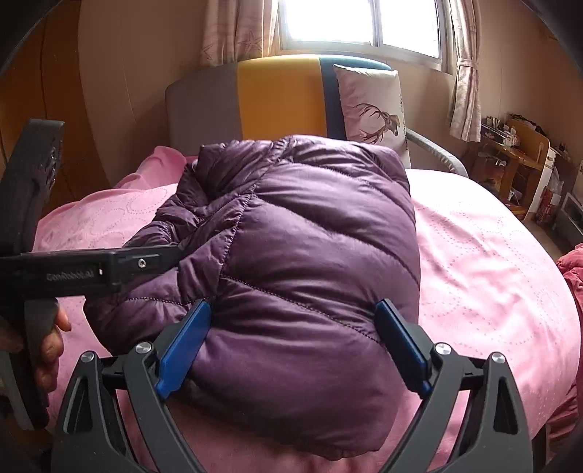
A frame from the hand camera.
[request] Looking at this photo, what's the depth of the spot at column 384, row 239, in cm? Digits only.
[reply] 12.9
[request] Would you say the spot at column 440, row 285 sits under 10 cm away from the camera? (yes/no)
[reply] no
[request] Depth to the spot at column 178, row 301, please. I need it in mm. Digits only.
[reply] 113
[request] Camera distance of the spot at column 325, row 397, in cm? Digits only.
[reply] 8.0
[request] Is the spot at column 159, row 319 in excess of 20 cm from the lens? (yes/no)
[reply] no
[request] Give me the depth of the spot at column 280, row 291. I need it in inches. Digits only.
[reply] 4.3
